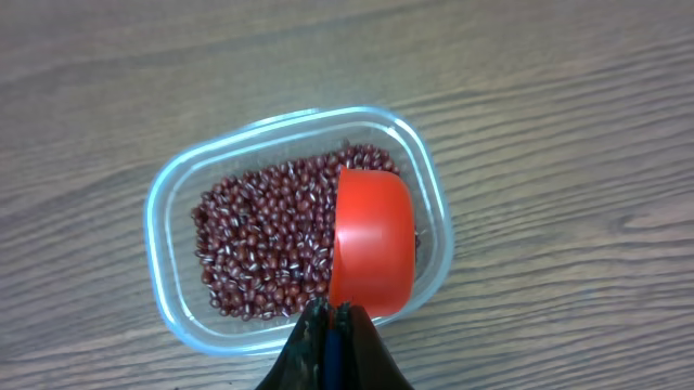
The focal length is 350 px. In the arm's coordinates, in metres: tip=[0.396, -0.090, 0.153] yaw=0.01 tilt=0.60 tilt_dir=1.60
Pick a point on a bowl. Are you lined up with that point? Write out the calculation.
Bowl: at (305, 133)
Where the gripper would land if lowered vertically: (347, 280)
Offset right in the picture ~ -0.023 m
Offset up in the picture ~ 0.085 m
Picture right, in the arm's axes = (cos(yaw), sin(yaw)) = (cos(0.01), sin(0.01)) = (1.000, 0.010)
Picture up, in the arm's axes = (-sin(yaw), cos(yaw)) = (-0.010, 1.000)
Move = offset right * picture right + offset up * picture up = -0.023 * (1.000, 0.010) + 0.085 * (-0.010, 1.000) = (-0.024, 0.085) m
New position = tip + move = (0.396, -0.090) + (-0.024, 0.085) = (0.372, -0.005) m
Distance to move = sqrt((-0.024)**2 + 0.085**2) = 0.088 m
Lined up (within 0.02 m)? 0.088 >= 0.02, so no
